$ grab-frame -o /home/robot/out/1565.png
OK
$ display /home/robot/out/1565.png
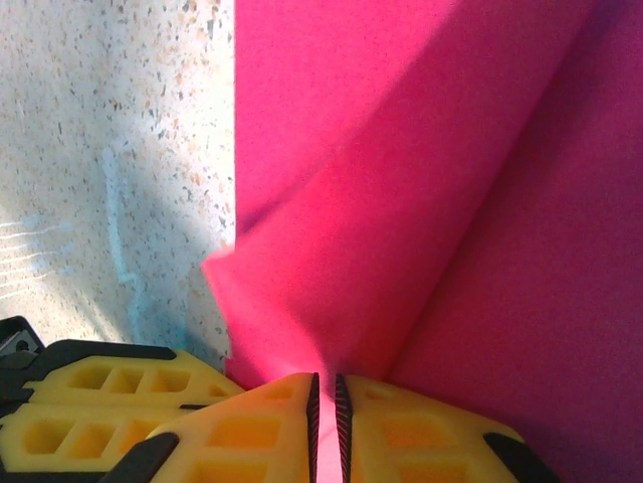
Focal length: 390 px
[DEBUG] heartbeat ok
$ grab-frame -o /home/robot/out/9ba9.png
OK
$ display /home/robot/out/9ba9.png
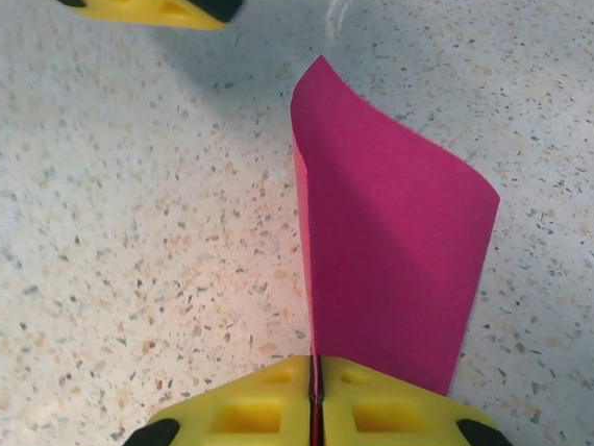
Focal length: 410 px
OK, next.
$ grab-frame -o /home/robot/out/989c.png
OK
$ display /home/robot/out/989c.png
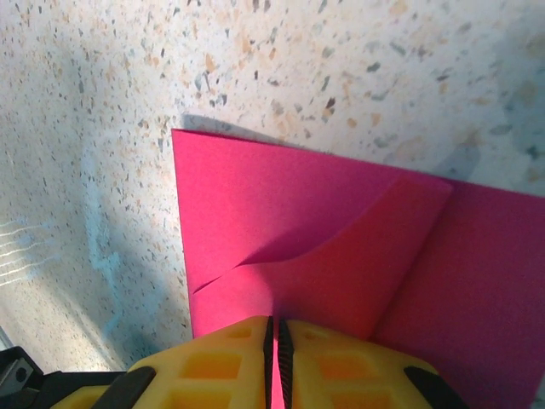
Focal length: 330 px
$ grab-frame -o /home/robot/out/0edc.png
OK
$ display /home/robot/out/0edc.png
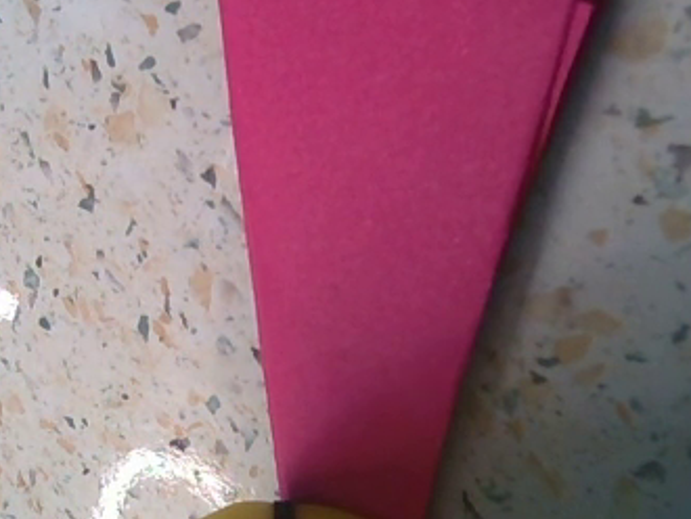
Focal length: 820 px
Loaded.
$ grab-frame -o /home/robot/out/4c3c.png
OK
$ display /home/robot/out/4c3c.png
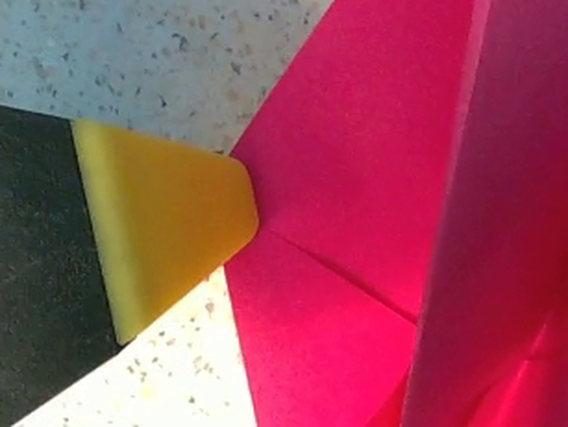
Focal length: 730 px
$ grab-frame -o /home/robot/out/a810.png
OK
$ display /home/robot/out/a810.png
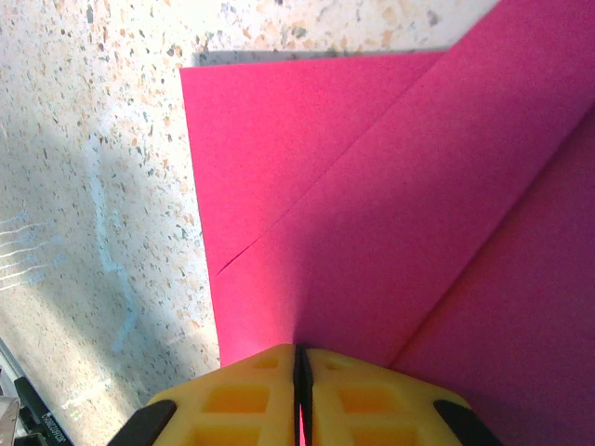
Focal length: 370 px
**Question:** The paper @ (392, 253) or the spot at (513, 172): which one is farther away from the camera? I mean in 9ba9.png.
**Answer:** the spot at (513, 172)

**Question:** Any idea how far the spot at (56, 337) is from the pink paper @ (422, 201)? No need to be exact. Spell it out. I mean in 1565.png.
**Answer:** twelve inches

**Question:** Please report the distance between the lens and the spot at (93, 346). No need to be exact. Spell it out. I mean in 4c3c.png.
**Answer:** four inches

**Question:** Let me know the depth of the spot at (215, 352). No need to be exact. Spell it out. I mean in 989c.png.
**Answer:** three inches

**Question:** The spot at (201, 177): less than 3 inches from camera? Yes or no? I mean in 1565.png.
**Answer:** no

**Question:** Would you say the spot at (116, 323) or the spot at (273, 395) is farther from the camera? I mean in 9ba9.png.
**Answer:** the spot at (116, 323)

